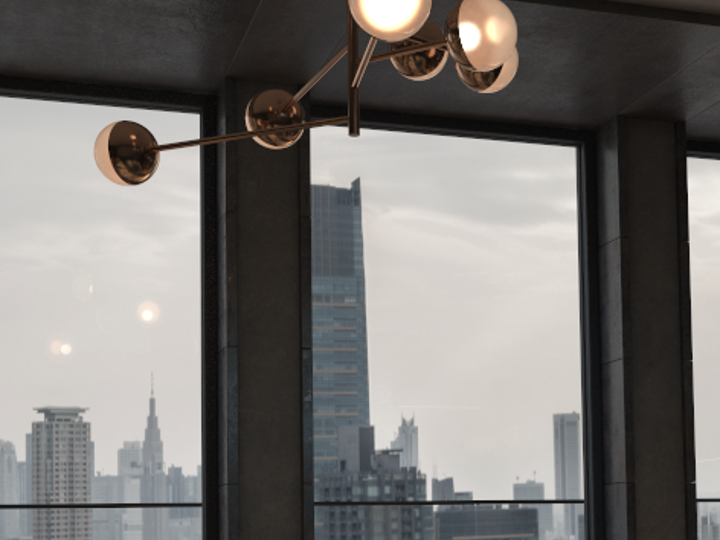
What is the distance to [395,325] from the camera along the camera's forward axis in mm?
6492

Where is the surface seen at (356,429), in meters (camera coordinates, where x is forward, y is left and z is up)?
(6.34, 0.02, -0.75)

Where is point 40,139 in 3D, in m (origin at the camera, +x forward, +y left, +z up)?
(6.24, 1.40, 0.56)

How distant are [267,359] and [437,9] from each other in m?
1.68

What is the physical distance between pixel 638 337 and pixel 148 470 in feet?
7.92

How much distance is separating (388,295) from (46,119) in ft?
5.63

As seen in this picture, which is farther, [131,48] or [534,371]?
[534,371]

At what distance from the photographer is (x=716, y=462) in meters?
6.79

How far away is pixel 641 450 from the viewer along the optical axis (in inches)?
252

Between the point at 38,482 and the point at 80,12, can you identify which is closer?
the point at 80,12

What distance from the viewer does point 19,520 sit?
19.3ft

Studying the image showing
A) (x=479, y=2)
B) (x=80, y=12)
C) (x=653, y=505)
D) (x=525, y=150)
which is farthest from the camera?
(x=525, y=150)

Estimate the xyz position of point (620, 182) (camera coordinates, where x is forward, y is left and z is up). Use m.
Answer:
(6.62, -1.27, 0.43)

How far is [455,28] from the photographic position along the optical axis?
3.54 metres

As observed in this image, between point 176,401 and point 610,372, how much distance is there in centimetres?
210

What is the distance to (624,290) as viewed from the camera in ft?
21.4

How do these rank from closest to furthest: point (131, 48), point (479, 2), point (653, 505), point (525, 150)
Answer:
point (479, 2) < point (131, 48) < point (653, 505) < point (525, 150)

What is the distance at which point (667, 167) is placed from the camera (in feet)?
22.1

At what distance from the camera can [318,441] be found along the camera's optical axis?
6286 millimetres

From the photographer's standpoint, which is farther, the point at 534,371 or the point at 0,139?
the point at 534,371

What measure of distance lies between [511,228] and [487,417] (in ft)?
3.14

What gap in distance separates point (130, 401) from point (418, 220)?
1.63m

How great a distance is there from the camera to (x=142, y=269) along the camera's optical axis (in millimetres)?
6241
